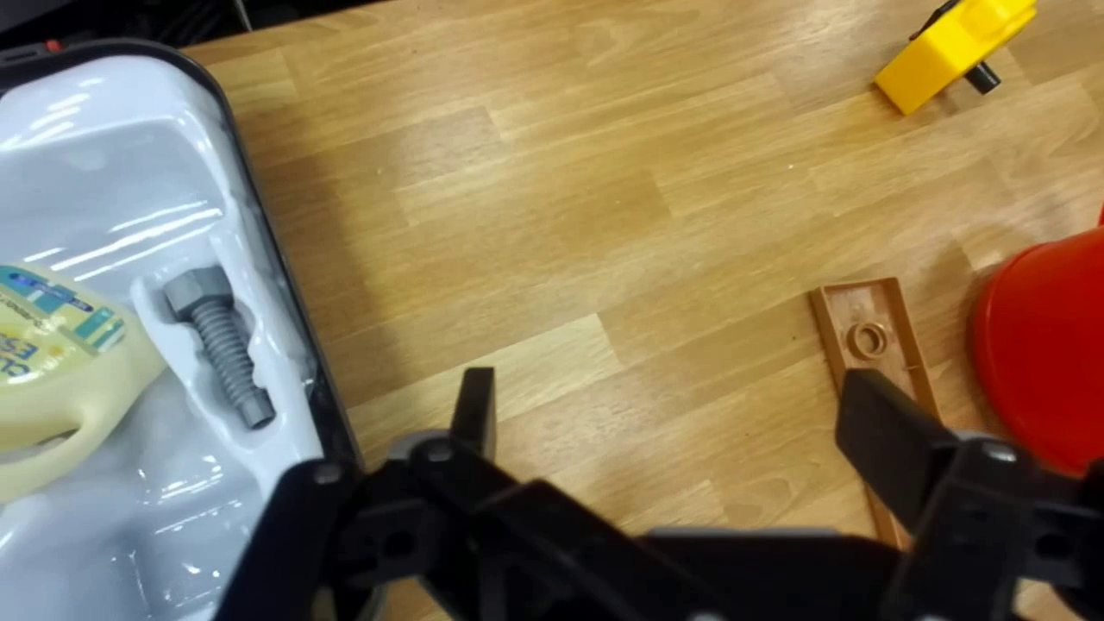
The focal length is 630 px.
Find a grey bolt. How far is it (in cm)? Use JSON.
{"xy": [197, 291], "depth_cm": 19.8}
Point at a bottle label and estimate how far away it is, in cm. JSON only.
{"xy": [59, 324], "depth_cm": 18.9}
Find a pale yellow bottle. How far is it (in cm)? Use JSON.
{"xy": [82, 363], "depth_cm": 18.8}
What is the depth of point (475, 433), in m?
0.125
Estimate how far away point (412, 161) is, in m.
0.280
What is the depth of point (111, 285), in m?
0.219
